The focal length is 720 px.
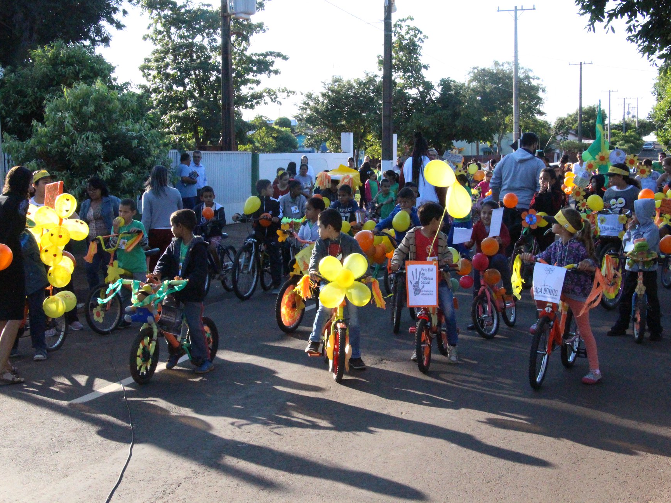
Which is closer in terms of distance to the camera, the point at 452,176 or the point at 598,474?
the point at 598,474

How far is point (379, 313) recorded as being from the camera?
31.7 ft

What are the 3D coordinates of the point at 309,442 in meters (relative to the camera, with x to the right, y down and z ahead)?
(-0.18, 1.34, 5.06)

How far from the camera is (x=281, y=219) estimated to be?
10.6m

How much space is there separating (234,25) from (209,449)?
29367 millimetres

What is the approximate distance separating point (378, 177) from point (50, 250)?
15.4 metres

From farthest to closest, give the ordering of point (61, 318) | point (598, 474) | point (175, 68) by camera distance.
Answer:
point (175, 68) → point (61, 318) → point (598, 474)

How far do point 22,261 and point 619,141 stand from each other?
6781 centimetres

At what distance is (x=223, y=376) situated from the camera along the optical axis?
6.69 metres

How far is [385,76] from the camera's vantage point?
2260 centimetres

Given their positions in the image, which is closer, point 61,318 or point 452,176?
point 452,176

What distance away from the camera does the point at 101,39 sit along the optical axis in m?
27.8

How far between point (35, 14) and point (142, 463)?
2409 centimetres

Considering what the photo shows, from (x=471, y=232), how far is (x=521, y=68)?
185 ft

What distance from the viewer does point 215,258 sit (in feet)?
34.1

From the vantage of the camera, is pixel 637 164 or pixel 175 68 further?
pixel 175 68

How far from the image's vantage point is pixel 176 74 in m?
32.0

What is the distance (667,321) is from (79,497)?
755 cm

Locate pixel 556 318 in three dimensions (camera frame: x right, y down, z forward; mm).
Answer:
(1931, 582, 6290)

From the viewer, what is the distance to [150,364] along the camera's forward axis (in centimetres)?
639

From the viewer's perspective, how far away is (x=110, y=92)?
1276cm

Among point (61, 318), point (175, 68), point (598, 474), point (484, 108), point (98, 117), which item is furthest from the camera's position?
point (484, 108)

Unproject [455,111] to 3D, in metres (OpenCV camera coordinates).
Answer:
(6.45, -7.49, 38.60)
